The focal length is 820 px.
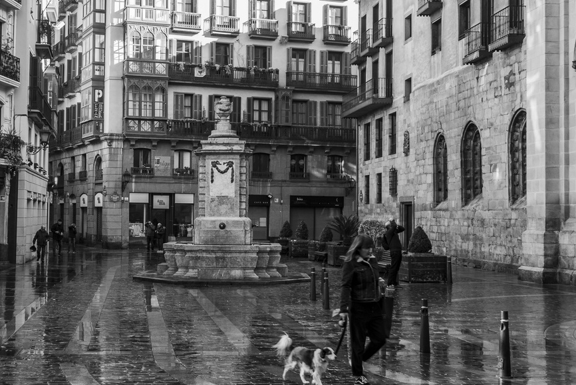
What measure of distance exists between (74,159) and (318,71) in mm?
19080

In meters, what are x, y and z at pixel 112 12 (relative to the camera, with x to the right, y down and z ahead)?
(-11.45, -11.75, 52.65)

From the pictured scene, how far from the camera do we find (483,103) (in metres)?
31.0

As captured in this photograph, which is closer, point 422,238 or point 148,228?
point 422,238

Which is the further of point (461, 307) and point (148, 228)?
point (148, 228)

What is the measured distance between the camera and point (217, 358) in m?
10.5

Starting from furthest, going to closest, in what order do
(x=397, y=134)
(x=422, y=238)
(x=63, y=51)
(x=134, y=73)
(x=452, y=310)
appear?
(x=63, y=51) → (x=134, y=73) → (x=397, y=134) → (x=422, y=238) → (x=452, y=310)

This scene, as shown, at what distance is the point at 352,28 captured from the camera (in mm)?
58128

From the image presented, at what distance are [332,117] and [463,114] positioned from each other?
80.7 feet

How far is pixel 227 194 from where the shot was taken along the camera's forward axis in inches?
952

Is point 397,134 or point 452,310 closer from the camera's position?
point 452,310

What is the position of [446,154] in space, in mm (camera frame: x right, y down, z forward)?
(6554, -1603, 35224)

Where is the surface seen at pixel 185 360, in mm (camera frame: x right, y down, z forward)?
(-1313, 2137, 10403)

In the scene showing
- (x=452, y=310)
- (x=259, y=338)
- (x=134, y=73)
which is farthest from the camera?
(x=134, y=73)

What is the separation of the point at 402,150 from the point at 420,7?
22.6 feet

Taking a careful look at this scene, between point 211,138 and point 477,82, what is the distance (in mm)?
11813

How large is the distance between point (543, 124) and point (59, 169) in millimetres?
46922

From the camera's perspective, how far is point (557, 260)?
23245 mm

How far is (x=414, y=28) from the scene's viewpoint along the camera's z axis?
39155 mm

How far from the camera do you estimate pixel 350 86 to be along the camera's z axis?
56.6 m

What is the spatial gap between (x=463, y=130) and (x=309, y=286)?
1415 centimetres

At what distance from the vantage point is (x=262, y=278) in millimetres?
22512

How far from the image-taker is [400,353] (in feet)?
37.2
